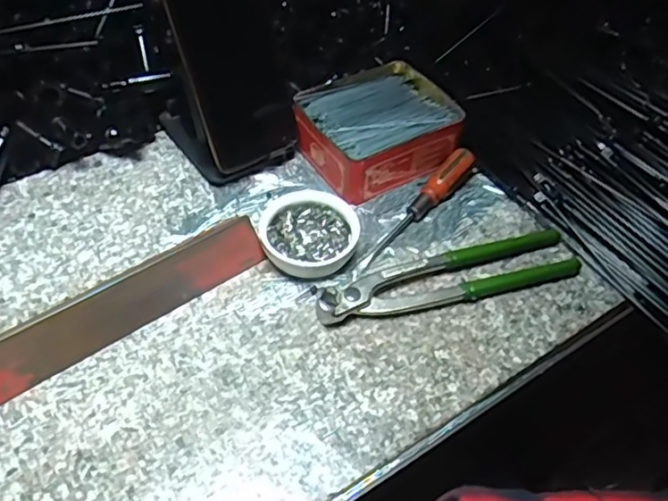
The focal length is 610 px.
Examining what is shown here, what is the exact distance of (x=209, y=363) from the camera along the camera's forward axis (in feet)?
1.31

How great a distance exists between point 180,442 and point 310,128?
266 mm

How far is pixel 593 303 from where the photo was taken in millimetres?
448

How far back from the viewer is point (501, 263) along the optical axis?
47.0 cm

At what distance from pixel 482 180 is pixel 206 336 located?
0.884ft

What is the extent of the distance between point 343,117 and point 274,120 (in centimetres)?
5.8

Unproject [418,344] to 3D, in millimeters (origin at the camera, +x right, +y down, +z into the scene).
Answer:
(58, 64, 418)

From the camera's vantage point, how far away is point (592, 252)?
1.578ft

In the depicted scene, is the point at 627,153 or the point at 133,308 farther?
the point at 627,153

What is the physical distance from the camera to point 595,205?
0.50 metres

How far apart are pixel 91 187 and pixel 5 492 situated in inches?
9.80

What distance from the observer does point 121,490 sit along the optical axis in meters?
0.34

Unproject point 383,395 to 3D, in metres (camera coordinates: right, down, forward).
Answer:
(0.032, 0.093, 0.392)

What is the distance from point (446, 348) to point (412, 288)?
0.180 feet

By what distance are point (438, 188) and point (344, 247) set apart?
99mm

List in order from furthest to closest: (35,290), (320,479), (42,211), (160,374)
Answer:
1. (42,211)
2. (35,290)
3. (160,374)
4. (320,479)

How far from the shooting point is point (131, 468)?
0.35 metres

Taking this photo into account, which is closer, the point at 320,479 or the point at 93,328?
the point at 320,479

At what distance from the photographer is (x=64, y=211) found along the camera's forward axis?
19.06 inches

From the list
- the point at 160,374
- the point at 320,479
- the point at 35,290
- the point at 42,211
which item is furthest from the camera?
the point at 42,211

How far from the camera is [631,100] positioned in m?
0.53

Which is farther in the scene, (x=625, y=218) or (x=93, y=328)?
(x=625, y=218)

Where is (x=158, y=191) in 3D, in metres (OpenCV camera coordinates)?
(-0.145, -0.049, 0.504)
